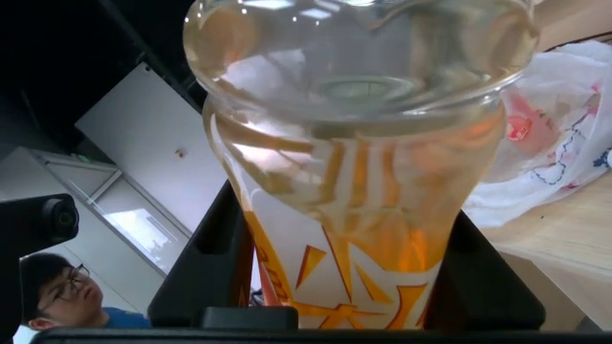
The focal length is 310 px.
**Which one's further back, point x=529, y=177 or point x=514, y=154?**
point x=514, y=154

**What's the spatial distance between point x=195, y=292 and point x=561, y=71? A rough figure will do.**
~63 cm

**Guess how far point x=195, y=292 is from the lens. A rough figure will do.**
~7 cm

